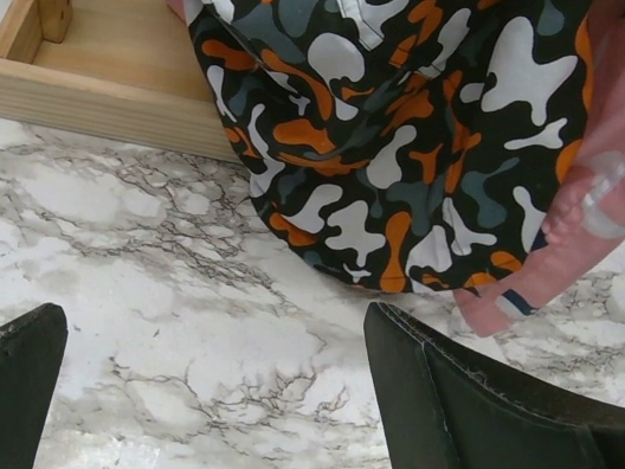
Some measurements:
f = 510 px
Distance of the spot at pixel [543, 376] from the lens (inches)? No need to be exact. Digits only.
17
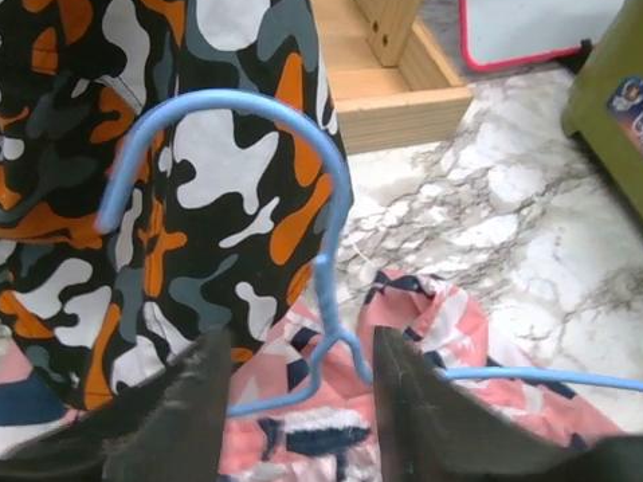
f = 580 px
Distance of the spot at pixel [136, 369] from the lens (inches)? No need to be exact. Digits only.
11
